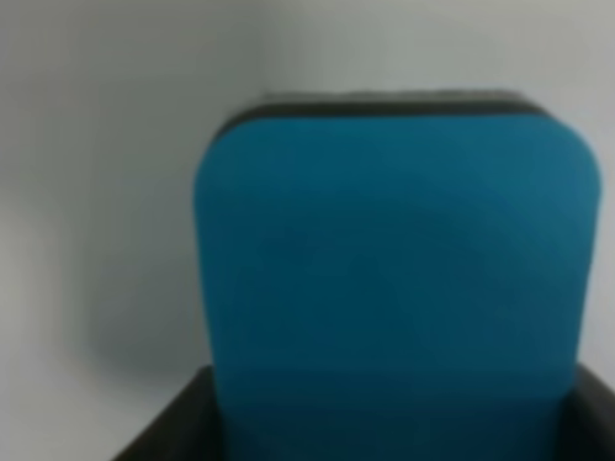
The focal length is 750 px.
Operator: Is the spot at (462, 207) less than 0.038 m away from where the picture was taken?
Robot: No
Operator: What depth would a depth sensor at the camera report for the spot at (30, 350)?
Robot: About 0.156 m
Operator: Along the optical axis, what's the offset from the spot at (574, 385) to the spot at (272, 4)?
Robot: About 0.037 m
Operator: Are the camera and the spot at (417, 89) separated by more than 0.3 m?
Robot: No
Operator: Can you tell how far the spot at (456, 170) is from the camera?
Robot: About 0.091 m
Operator: 0.27 m — is the spot at (171, 226) closer than that to the camera?
Robot: Yes
